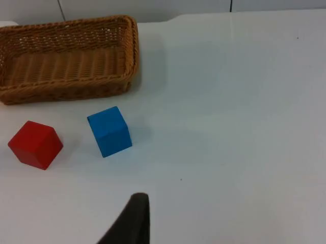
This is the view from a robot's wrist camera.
The span of the red cube seen at 35,145 from edge to edge is 7cm.
The depth of the basket seen at 68,58 is 64cm.
